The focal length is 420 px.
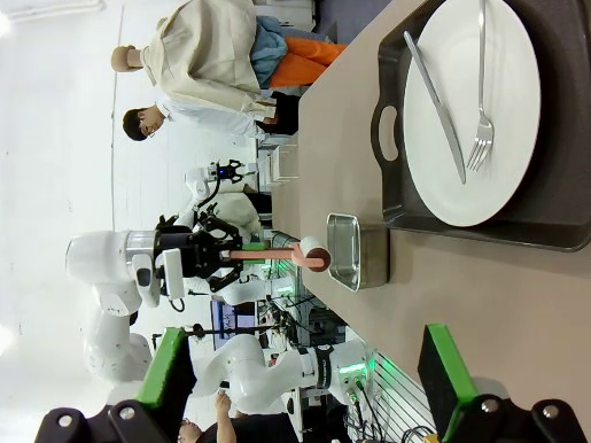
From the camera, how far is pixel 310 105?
116.0 centimetres

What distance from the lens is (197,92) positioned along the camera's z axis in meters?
1.891

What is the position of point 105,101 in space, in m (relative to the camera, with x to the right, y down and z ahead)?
(-1.744, -1.089, 3.413)

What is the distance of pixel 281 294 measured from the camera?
7.609ft

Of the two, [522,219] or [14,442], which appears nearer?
[522,219]

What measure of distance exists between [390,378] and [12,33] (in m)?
4.336

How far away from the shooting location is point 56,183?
11.015 feet

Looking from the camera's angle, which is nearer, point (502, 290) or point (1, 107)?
point (502, 290)

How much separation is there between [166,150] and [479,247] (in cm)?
348.1

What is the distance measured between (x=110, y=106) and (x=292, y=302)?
2.513 m

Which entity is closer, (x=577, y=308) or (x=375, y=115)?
(x=577, y=308)

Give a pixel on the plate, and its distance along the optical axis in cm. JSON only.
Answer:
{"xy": [497, 102], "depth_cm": 36.3}

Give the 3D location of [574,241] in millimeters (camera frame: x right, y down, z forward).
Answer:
(215, 15, 270)

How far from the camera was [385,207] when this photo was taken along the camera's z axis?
0.614m

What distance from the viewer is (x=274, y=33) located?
2.016 metres

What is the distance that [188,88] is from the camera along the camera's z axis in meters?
1.885

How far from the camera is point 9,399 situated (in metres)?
3.256

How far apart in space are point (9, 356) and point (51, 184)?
177.1 centimetres
